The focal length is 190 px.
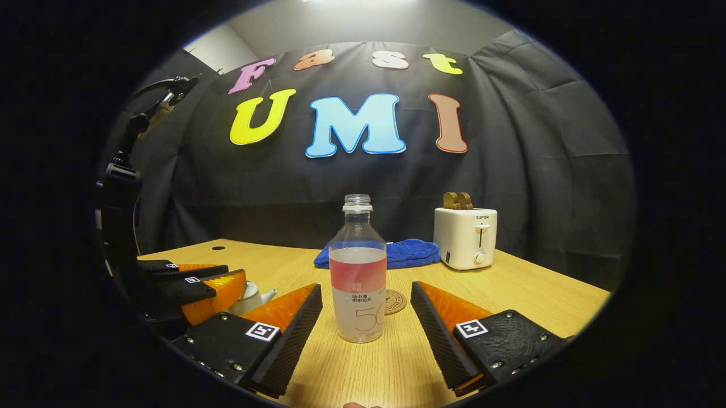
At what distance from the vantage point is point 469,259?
343 millimetres

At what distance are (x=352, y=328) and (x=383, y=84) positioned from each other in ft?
2.768

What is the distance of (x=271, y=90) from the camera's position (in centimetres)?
58.9

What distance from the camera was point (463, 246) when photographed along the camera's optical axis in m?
0.350

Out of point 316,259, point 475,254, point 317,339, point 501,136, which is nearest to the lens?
point 317,339

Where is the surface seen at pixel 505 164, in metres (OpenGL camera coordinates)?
(0.585, 0.208, -0.560)

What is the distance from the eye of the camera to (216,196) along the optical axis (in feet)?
1.964

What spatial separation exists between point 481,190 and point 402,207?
0.323 m

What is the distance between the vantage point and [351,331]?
0.155 meters

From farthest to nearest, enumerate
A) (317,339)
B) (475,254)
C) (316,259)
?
1. (316,259)
2. (475,254)
3. (317,339)

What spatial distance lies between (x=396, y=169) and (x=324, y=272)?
1.387ft

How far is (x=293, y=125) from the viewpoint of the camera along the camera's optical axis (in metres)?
0.577

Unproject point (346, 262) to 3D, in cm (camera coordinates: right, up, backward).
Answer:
(-1.5, -5.1, -14.3)

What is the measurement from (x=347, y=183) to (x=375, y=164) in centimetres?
11.8

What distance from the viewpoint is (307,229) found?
0.609 m

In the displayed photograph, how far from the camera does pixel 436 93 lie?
1.861 ft

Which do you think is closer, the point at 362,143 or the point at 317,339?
the point at 317,339

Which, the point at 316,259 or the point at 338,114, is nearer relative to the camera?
the point at 316,259

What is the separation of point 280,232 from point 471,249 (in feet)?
2.016

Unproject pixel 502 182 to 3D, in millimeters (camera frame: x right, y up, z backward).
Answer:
(559, 119, -565)

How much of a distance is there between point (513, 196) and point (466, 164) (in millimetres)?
276

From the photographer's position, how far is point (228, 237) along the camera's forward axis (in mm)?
632

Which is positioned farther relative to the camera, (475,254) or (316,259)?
(316,259)
